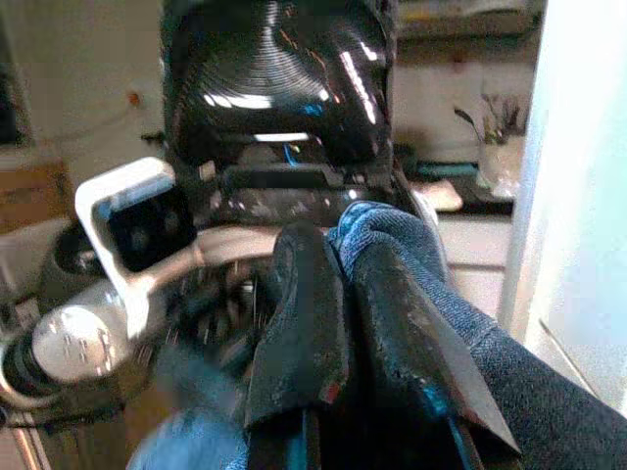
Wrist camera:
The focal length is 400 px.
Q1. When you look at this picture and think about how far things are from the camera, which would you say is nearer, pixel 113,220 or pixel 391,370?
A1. pixel 391,370

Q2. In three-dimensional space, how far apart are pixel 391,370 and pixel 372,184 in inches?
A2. 24.3 inches

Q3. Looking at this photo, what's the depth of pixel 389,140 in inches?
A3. 26.4 inches

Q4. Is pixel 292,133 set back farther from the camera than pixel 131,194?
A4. yes

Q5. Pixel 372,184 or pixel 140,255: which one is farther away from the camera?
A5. pixel 372,184

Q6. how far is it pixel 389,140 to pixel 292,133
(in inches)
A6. 6.4 inches

